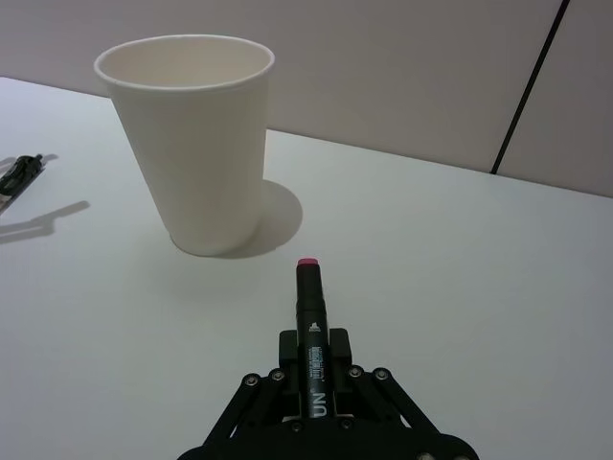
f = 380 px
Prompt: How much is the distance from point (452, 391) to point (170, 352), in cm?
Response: 16.3 centimetres

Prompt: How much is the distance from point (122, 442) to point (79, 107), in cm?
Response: 37.6 centimetres

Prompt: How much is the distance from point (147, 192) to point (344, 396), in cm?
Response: 25.1 centimetres

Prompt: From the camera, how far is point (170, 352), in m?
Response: 0.216 metres

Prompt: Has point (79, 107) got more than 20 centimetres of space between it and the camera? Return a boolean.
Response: True

